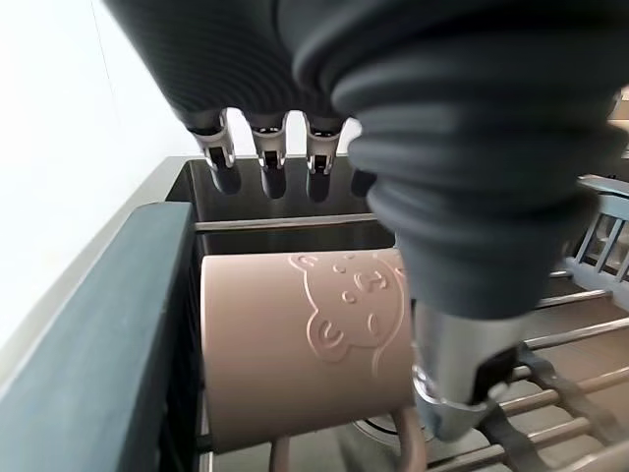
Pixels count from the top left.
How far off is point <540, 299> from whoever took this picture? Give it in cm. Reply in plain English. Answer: From where the picture was taken, point <540, 299> is about 6.3 cm away.
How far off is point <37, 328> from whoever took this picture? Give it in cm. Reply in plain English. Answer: From where the picture was taken, point <37, 328> is about 10.4 cm away.
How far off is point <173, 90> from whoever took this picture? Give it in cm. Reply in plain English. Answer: From where the picture was taken, point <173, 90> is about 8.3 cm away.
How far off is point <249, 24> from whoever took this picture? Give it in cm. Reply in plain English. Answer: From where the picture was taken, point <249, 24> is about 6.0 cm away.
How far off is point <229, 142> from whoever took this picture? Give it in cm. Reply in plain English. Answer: From where the picture was taken, point <229, 142> is about 14.0 cm away.
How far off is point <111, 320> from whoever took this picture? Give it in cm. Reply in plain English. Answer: From where the picture was taken, point <111, 320> is about 9.4 cm away.
